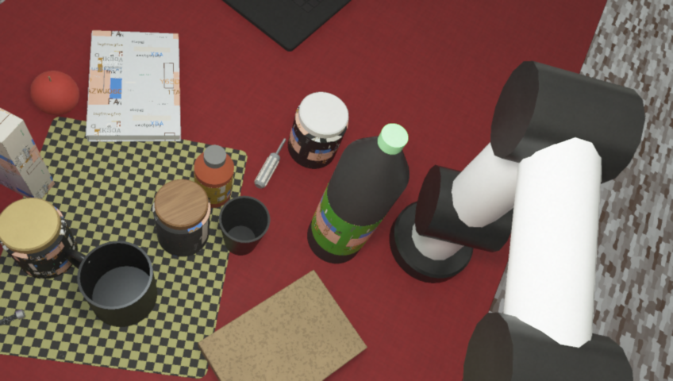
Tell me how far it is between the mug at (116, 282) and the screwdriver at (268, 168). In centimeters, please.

27.9

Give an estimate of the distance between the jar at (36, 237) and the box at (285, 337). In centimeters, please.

33.9

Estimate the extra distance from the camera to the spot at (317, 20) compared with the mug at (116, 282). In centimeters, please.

27.7

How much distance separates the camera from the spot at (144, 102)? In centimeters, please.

90.2

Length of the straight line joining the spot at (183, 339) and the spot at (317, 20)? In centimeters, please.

61.9

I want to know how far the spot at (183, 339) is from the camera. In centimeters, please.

77.9

